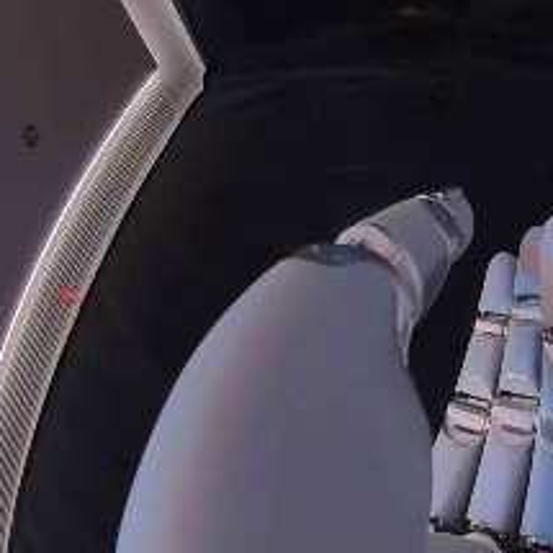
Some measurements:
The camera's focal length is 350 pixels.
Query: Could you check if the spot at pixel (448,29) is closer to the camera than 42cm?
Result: No.
